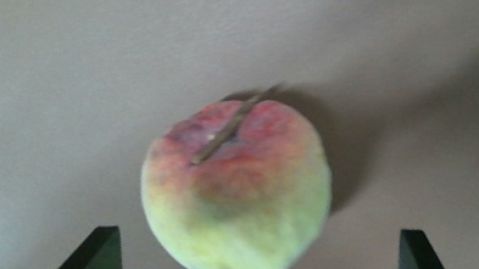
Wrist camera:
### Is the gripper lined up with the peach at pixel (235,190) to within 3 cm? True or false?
true

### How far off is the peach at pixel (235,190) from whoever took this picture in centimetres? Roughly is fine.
18

